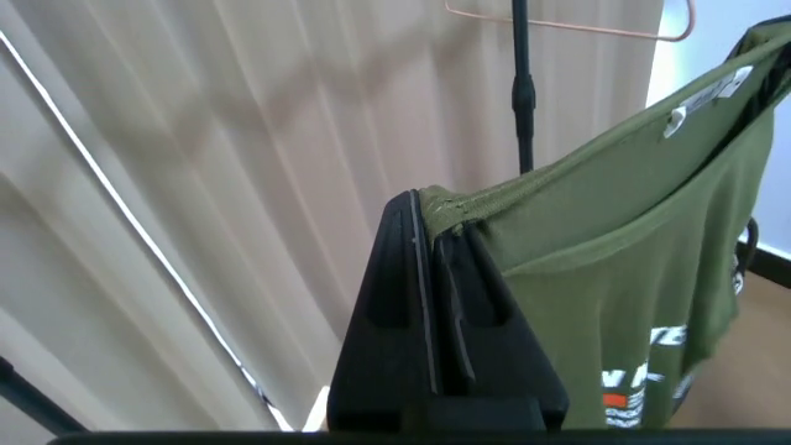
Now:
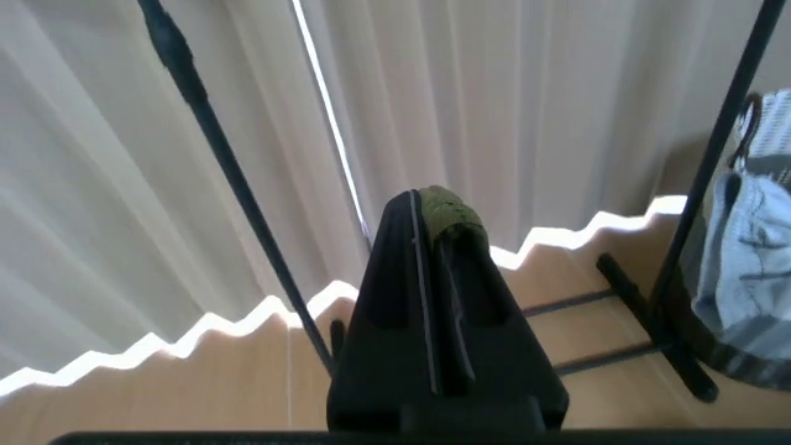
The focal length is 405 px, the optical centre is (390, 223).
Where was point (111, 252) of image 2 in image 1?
out of view
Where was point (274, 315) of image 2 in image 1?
out of view
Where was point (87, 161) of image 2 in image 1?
out of view
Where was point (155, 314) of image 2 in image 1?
out of view
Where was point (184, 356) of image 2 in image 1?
out of view
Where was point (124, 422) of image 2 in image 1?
out of view
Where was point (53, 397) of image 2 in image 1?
out of view
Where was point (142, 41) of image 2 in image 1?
out of view
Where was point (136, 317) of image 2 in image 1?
out of view
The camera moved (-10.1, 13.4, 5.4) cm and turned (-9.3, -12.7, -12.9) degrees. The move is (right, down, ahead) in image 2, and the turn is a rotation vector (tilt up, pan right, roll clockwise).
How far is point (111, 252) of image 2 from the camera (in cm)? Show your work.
Match in image 1: out of view, so can't triangulate
Estimated depth ≈ 88.8 cm
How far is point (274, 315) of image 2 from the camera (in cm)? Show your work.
Match in image 1: out of view, so can't triangulate
Estimated depth ≈ 109.2 cm
